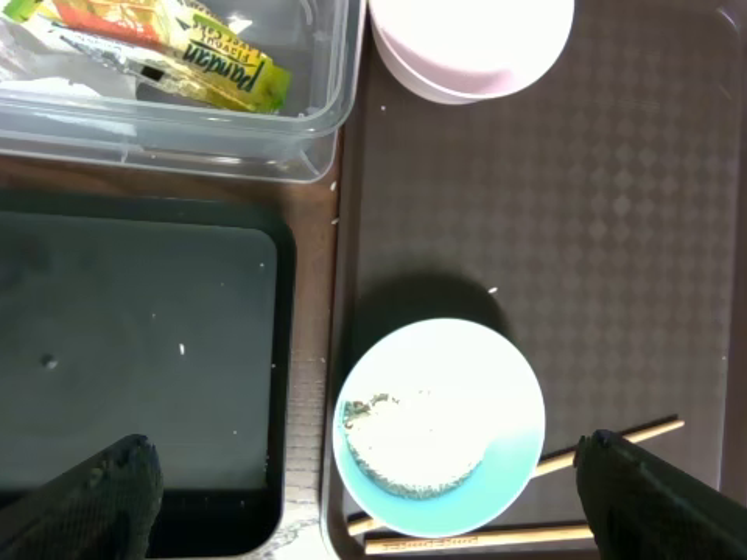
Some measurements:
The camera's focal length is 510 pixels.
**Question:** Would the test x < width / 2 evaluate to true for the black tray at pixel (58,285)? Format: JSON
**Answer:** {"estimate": "yes"}

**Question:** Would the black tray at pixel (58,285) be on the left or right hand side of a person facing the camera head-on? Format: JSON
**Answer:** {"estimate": "right"}

